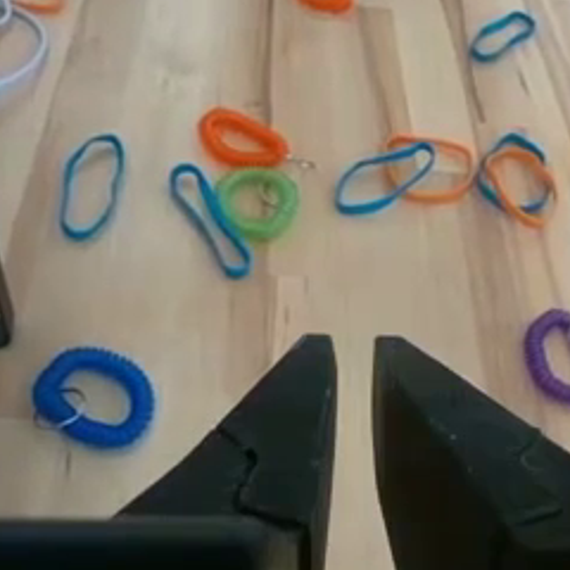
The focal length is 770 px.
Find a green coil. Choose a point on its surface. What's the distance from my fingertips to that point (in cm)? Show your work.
Where the fingertips would meet: pixel (365, 364), depth ≈ 10.9 cm
Green coil: pixel (257, 226), depth ≈ 43.2 cm
Forward = object depth - fingertip depth = 43.2 - 10.9 = 32.3 cm
Right of the fingertips ≈ -2.9 cm
Down from the fingertips ≈ -2.2 cm
Distance = √(forward² + right² + down²) = √(32.3² + (-2.9)² + (-2.2)²) = 32.5 cm
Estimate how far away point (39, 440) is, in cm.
34.0
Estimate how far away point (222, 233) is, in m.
0.428
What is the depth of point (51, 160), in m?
0.450
